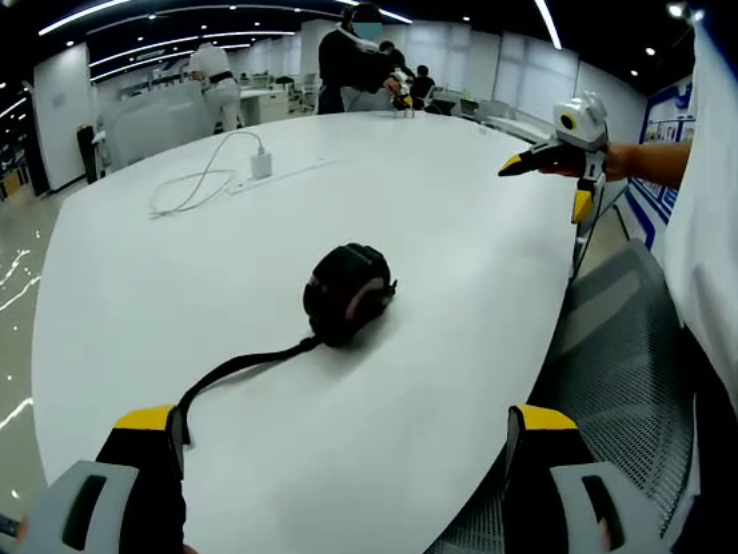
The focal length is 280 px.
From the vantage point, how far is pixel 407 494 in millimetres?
174

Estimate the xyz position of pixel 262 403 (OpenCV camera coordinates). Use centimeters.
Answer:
(-9.1, 10.9, 21.3)

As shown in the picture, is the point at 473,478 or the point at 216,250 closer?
the point at 473,478

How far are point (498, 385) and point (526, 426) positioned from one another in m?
0.192

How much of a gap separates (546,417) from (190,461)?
0.821 feet

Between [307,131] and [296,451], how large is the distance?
99.4 centimetres

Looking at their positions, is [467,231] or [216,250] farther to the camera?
[467,231]

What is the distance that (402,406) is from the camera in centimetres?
23.0

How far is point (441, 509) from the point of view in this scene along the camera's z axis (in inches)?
6.47

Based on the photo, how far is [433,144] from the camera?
926mm

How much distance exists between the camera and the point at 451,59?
4177 millimetres

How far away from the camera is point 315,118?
3.702 ft

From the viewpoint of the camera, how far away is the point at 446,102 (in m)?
1.712

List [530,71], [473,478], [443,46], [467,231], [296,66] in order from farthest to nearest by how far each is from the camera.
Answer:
[296,66]
[443,46]
[530,71]
[467,231]
[473,478]

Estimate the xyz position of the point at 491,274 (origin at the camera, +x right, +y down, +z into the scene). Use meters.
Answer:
(0.178, -0.004, 0.384)

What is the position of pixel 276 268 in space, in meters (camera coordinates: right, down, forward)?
(-0.116, -0.010, 0.344)

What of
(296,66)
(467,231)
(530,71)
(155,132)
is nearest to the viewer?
(467,231)

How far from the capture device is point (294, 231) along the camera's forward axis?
0.409m

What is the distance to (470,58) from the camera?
3.946 metres

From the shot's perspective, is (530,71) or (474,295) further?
(530,71)

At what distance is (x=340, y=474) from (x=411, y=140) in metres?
0.995

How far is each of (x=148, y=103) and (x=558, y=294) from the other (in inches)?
52.95

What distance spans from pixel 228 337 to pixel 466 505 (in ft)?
0.913
